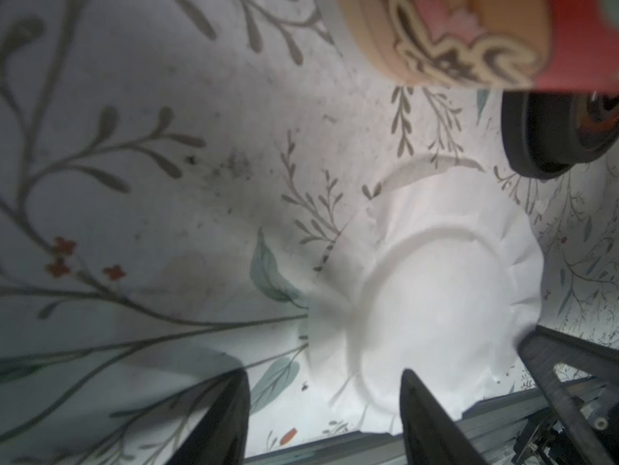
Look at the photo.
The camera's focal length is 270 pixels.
- Which one's further back, the spot at pixel (322,350) or the spot at pixel (14,301)?
= spot at pixel (322,350)
- Find which of the spot at pixel (385,173) and the spot at pixel (220,29) lies farther from the camera.
= spot at pixel (385,173)
- In terms of distance to the camera, which is greater: the spot at pixel (512,389) or the spot at pixel (316,297)?
= spot at pixel (512,389)
- Based on this photo, what's the distance between the spot at pixel (220,29) and the spot at pixel (316,297)? Use centimetres.
= 7.9
- What distance separates the spot at pixel (14,387) from the camera? Use centimetres.
= 6.8
- Roughly how far is the spot at pixel (14,301) from the spot at pixel (322,350) in the actual scene? Use centimetres.
= 9.1
